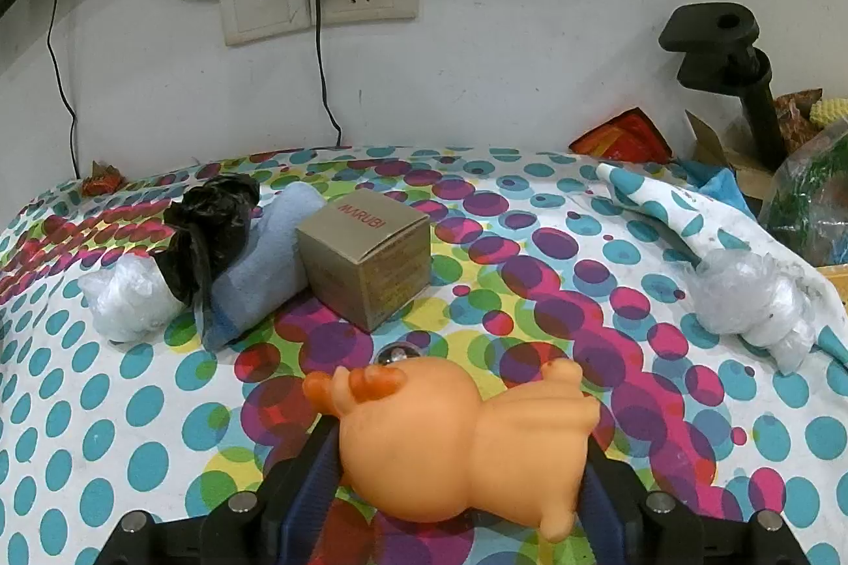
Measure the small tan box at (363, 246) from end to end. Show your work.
Real span: about 5.9 cm
Opposite edges: (328, 203), (408, 301)
Apparent span = sqrt((408 - 328)^2 + (301 - 203)^2) = 127 px
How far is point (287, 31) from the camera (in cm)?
24.8
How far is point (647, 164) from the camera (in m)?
0.31
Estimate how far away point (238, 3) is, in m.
0.22
